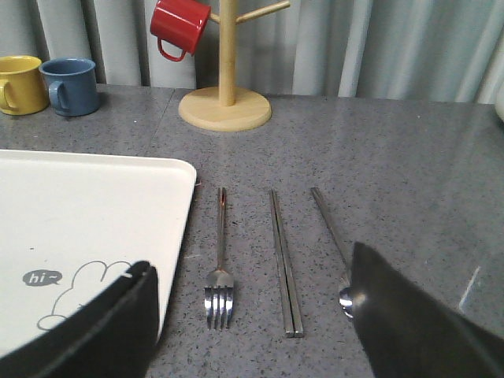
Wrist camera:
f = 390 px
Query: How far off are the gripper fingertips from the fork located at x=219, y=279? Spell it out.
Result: Twenty-three centimetres
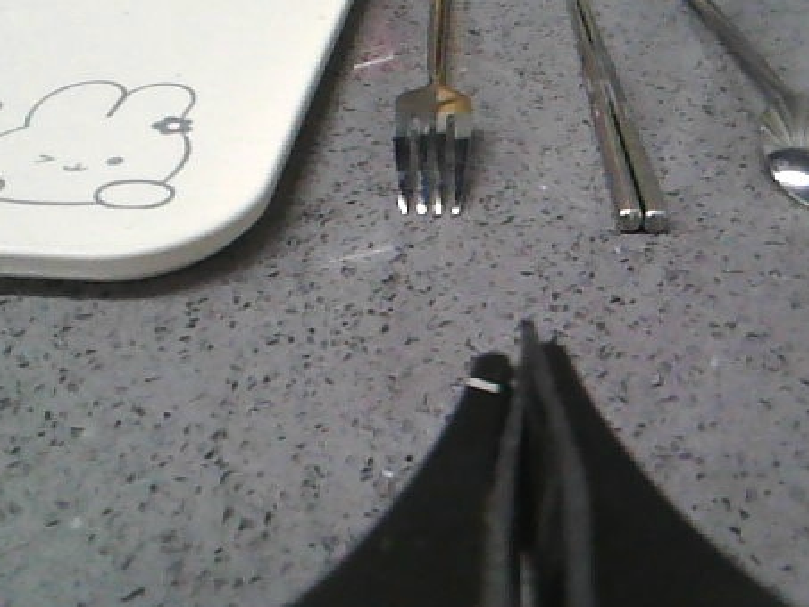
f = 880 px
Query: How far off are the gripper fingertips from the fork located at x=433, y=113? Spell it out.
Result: Sixteen centimetres
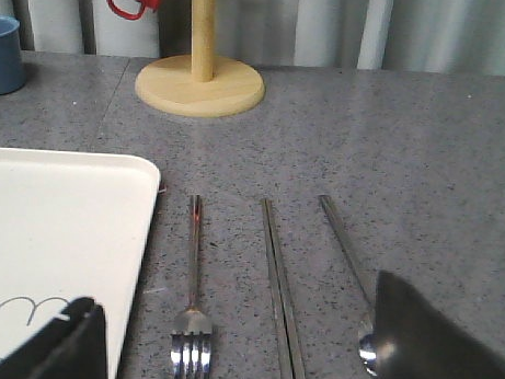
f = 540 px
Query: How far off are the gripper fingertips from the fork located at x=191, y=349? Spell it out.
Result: Twenty-two centimetres
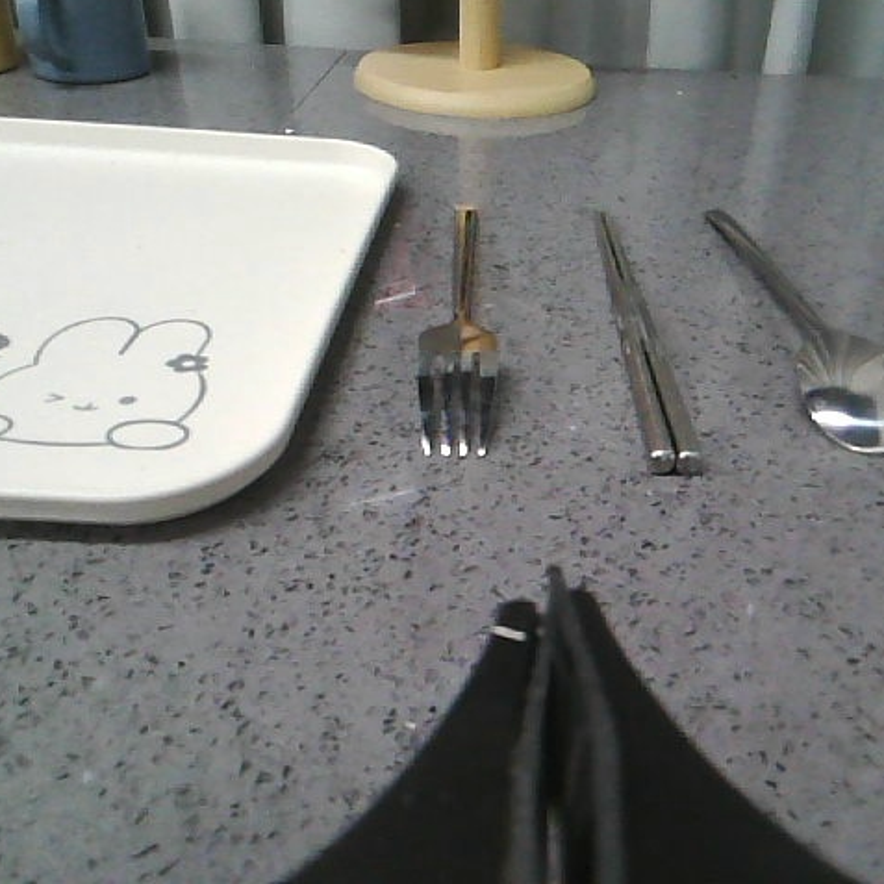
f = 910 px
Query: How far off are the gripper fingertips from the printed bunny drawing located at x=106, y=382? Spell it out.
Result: Twenty centimetres
